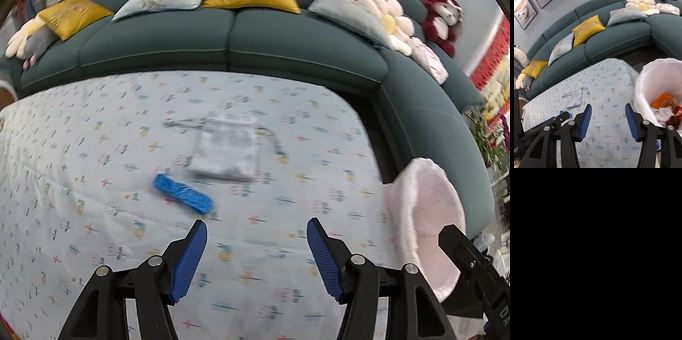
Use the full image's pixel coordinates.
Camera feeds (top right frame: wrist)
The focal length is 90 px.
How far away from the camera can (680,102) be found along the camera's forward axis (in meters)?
0.239

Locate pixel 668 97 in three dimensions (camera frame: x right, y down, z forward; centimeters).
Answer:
(30.1, 5.9, 28.1)

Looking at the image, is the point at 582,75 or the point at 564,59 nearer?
the point at 582,75

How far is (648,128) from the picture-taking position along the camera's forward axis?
0.061m

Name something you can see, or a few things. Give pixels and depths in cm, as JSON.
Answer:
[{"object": "pouch", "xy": [575, 99], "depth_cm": 34.5}, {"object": "white-lined trash bin", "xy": [676, 94], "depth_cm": 26.4}]

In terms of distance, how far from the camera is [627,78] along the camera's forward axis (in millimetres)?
288

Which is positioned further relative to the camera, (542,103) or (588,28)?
(588,28)

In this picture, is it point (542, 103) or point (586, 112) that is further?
point (542, 103)

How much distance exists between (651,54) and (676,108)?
0.838m

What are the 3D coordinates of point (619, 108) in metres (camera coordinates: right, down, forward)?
(0.060, 0.071, 0.237)

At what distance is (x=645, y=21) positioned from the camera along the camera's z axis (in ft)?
2.130

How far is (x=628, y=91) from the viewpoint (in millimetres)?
254

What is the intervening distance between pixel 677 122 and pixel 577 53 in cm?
92.3

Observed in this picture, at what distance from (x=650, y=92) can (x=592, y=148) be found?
0.943 feet

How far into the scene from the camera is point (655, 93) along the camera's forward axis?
30.6cm

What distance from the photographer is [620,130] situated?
198mm

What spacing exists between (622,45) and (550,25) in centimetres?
135.9

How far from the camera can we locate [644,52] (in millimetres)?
909
